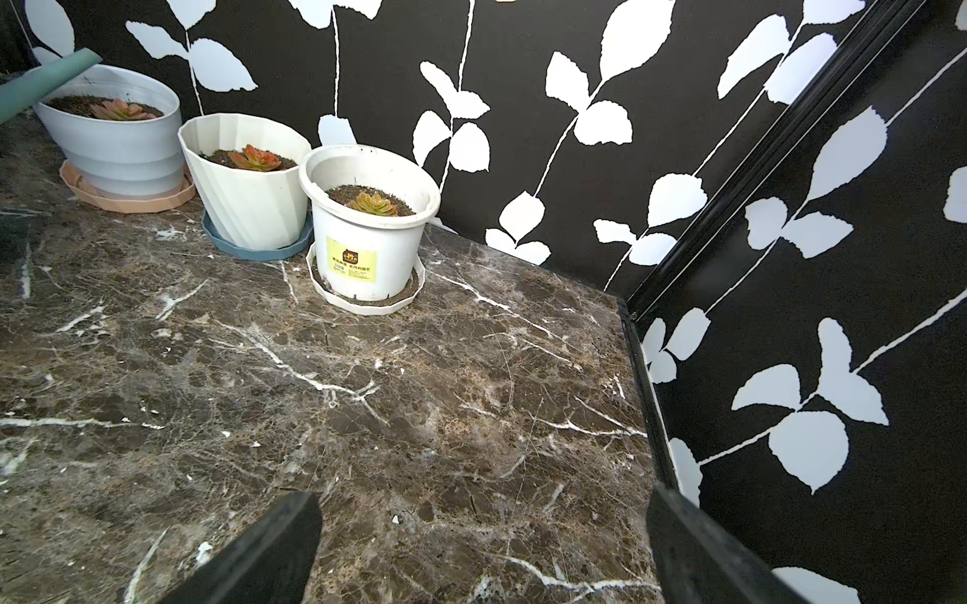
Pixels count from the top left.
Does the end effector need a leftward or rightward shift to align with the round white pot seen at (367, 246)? left
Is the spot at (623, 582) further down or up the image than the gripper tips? down
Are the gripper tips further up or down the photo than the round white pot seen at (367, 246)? down
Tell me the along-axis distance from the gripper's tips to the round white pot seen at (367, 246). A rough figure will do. roughly 0.33 m
